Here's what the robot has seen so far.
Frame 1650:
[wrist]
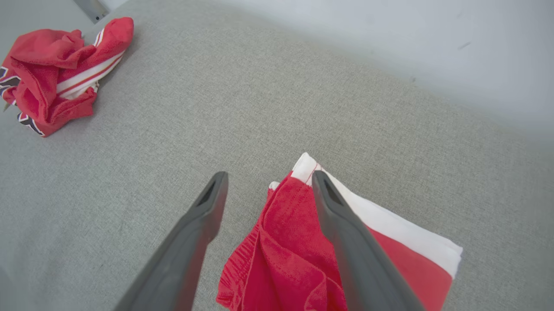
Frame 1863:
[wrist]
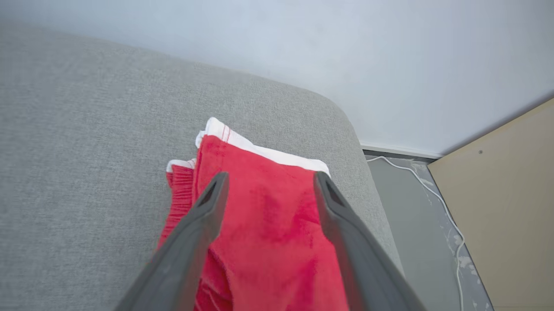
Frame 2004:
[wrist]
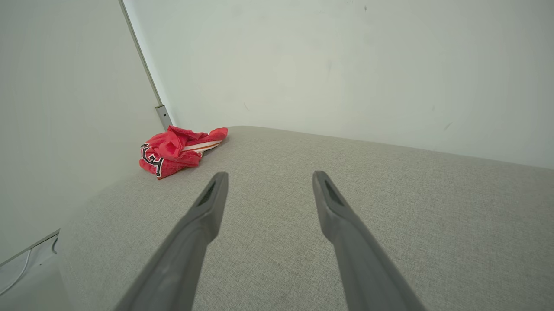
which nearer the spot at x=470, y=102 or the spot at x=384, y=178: the spot at x=384, y=178
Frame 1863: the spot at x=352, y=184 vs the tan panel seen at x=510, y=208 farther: the tan panel seen at x=510, y=208
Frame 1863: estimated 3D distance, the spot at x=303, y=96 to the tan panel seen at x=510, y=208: 993 mm
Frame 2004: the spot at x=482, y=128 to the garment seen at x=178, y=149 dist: 558 mm
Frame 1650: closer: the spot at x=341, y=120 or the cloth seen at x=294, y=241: the cloth seen at x=294, y=241
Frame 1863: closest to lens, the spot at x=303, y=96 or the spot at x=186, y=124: the spot at x=186, y=124
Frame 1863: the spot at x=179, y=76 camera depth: 248 mm
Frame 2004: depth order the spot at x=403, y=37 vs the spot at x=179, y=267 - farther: the spot at x=403, y=37
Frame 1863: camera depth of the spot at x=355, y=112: 566 mm
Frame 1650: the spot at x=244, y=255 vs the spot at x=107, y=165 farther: the spot at x=107, y=165
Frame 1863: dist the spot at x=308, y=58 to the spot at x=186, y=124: 291 mm
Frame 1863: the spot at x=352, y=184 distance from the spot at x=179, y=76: 249 mm
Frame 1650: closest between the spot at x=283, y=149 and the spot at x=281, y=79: the spot at x=283, y=149
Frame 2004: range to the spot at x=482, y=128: 386 mm
